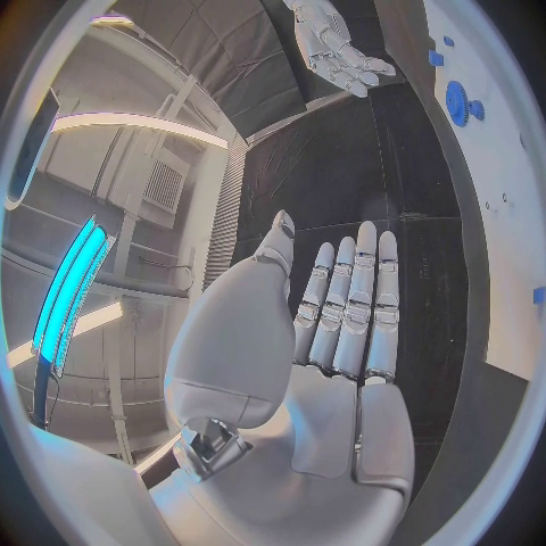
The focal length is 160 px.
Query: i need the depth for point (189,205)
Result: 1.94 m
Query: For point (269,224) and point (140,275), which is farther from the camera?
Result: point (140,275)
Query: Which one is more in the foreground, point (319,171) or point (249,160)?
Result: point (319,171)
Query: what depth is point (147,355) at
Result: 1.63 m
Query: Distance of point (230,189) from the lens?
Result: 1.41 m
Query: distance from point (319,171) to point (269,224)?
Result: 0.41 m
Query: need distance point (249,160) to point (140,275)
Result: 1.90 m
